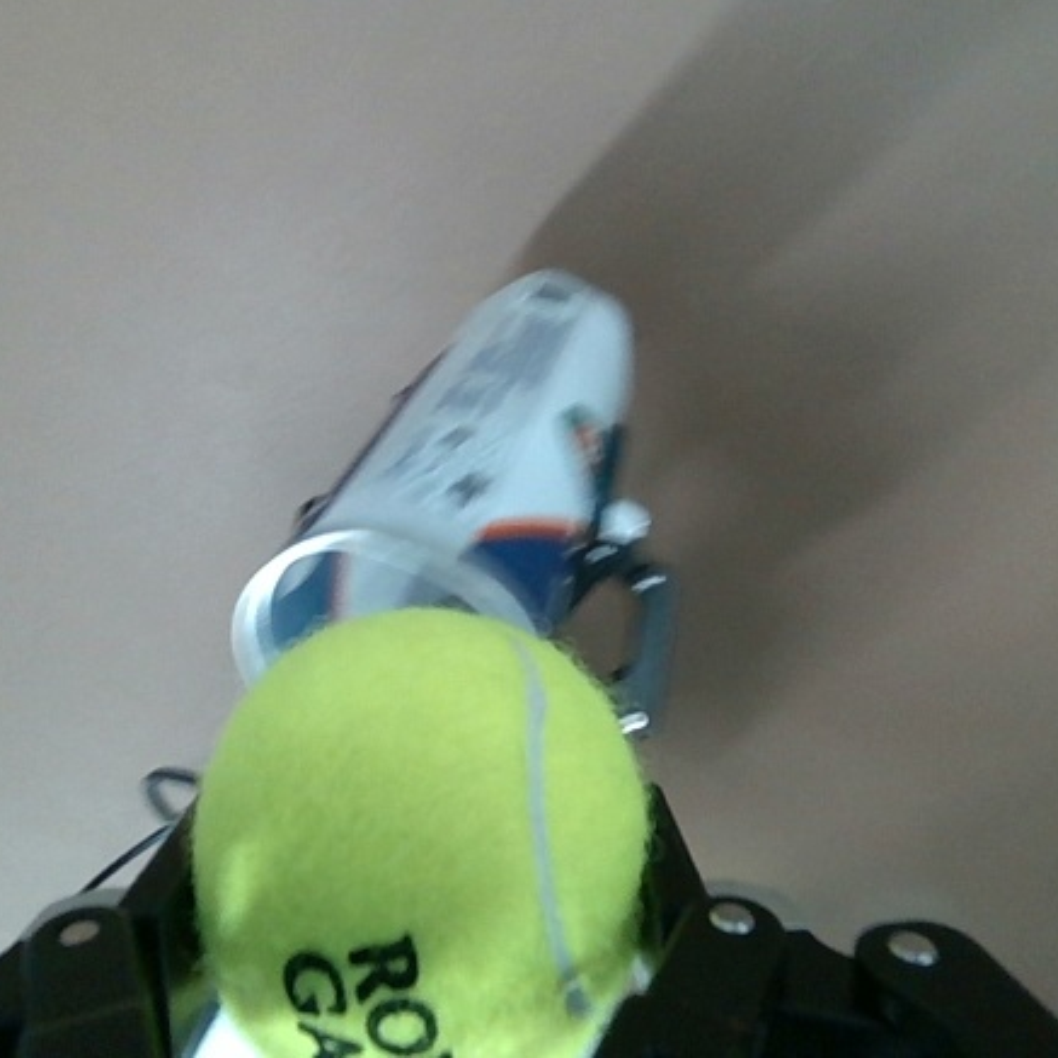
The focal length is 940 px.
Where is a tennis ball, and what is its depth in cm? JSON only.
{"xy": [420, 846], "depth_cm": 10.4}
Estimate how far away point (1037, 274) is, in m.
0.372
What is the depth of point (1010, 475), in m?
0.417
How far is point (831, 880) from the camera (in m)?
0.561
